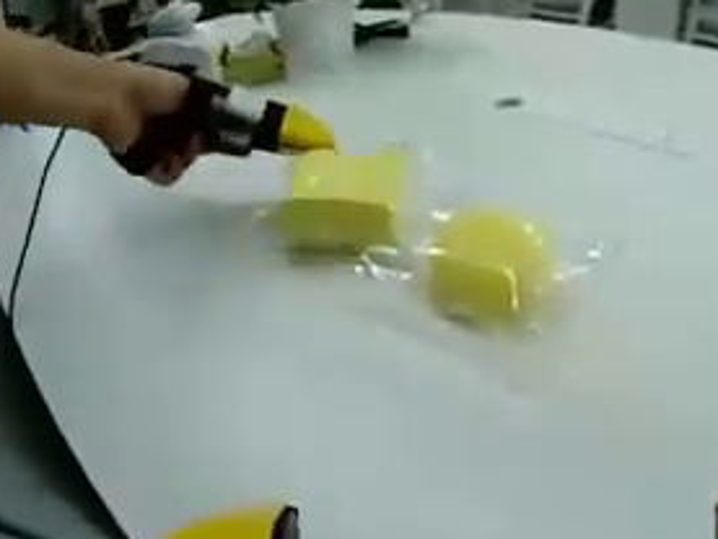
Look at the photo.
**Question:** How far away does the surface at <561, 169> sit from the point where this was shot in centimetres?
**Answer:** 48.3

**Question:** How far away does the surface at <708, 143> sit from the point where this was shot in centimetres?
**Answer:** 49.5

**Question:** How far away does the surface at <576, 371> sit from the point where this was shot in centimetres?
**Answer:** 28.0

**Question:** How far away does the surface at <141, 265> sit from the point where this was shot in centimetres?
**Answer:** 46.1

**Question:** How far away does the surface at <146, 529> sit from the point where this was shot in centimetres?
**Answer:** 24.4

